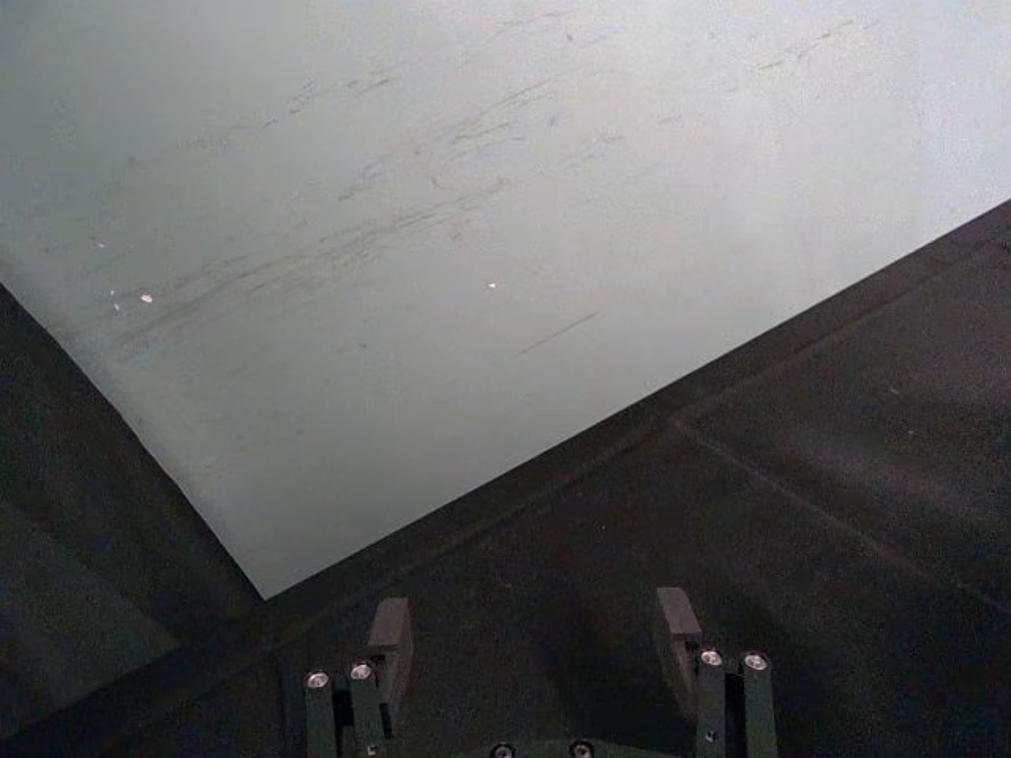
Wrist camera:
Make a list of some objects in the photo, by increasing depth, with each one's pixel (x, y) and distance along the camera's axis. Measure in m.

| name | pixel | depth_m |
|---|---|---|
| black fabric cloth | [828, 495] | 0.327 |
| black fabric cloth | [108, 567] | 0.564 |

